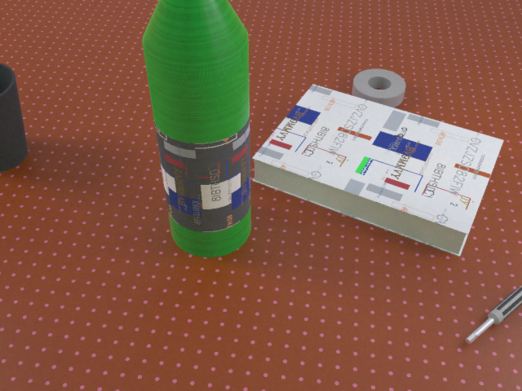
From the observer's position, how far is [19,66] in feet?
2.921

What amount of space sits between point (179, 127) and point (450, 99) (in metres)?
0.467

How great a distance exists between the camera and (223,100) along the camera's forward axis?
1.637 ft

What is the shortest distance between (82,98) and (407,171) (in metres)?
0.453

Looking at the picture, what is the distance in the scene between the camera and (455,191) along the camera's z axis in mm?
652

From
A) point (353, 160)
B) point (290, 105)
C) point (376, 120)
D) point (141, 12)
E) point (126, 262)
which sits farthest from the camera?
point (141, 12)

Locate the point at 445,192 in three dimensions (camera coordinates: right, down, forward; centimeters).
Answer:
(20.0, -0.3, 65.0)

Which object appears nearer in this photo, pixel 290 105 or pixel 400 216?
pixel 400 216

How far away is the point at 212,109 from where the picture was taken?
500 millimetres

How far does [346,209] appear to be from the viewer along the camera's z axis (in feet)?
2.205

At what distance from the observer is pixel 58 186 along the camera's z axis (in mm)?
707

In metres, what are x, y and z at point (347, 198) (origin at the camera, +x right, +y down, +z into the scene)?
(0.094, 0.003, 0.660)

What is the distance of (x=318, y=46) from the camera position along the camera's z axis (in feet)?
3.056

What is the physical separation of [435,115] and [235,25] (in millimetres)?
416

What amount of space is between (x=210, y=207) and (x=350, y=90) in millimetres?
360

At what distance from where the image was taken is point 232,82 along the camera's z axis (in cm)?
49.3

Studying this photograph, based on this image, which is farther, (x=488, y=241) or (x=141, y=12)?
(x=141, y=12)
